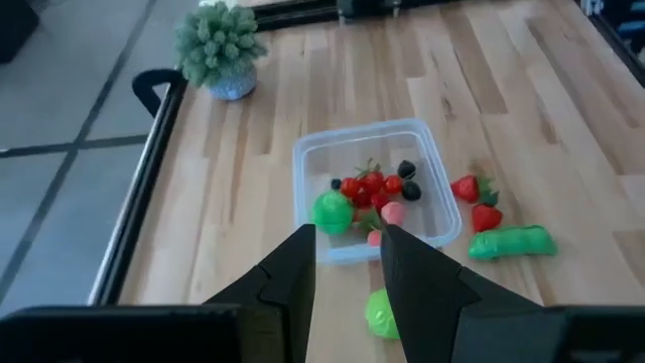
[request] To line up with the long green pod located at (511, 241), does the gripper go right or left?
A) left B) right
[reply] B
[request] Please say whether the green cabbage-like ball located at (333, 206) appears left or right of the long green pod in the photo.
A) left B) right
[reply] A
